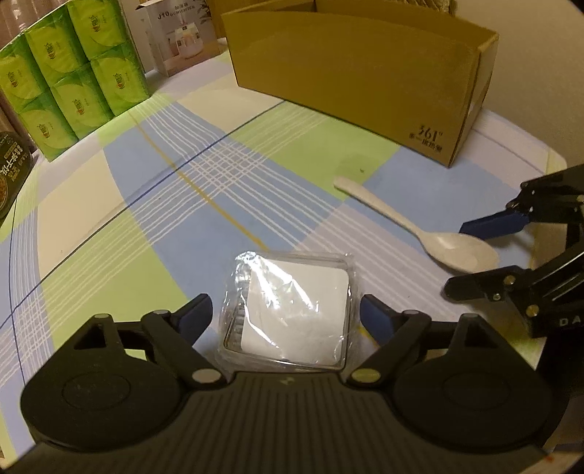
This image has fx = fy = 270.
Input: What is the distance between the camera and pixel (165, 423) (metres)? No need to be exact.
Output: about 0.04 metres
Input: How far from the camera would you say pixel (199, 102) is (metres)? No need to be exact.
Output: about 0.38 metres
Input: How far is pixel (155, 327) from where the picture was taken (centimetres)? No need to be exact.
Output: about 8 centimetres
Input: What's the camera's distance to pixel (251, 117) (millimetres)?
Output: about 328 millimetres
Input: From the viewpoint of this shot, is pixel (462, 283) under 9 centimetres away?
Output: no
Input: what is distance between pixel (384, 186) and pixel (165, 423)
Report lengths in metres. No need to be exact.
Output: about 0.24 metres
